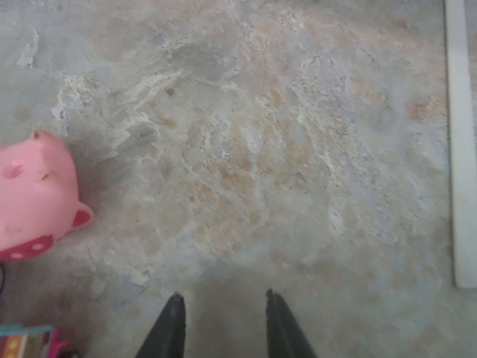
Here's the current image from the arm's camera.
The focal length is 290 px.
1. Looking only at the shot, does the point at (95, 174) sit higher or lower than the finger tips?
higher
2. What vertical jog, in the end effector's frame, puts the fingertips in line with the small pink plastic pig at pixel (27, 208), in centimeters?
up 3
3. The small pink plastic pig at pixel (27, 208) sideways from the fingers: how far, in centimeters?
left 6
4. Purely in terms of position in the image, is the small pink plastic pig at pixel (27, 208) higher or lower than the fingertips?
higher
